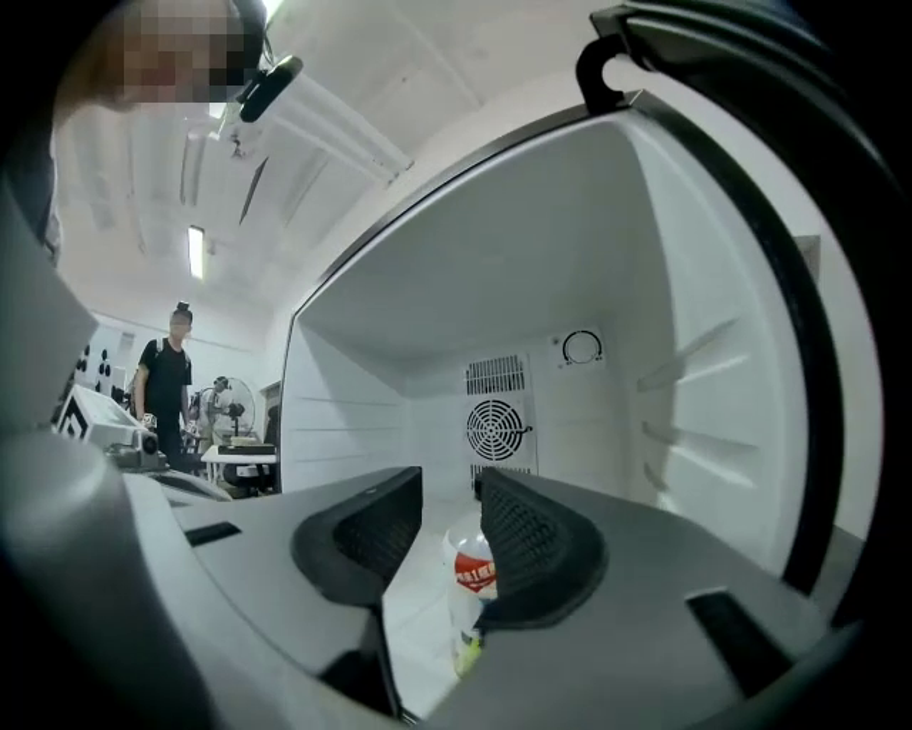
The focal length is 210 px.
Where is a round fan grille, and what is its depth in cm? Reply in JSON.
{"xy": [495, 429], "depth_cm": 28.4}
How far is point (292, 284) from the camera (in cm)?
264.3
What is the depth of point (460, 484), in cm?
30.4
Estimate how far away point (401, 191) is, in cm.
127.7
